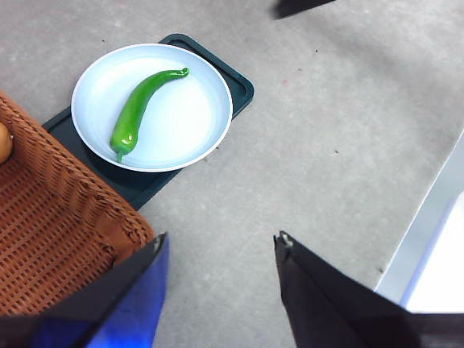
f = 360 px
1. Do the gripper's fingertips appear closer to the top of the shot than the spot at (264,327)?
yes
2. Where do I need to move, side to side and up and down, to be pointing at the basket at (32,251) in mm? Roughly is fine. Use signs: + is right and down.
-200, +143
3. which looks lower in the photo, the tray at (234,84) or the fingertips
the fingertips
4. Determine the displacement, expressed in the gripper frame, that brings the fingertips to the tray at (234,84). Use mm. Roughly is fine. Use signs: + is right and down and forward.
+15, -3, +424
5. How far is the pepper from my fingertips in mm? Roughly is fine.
371
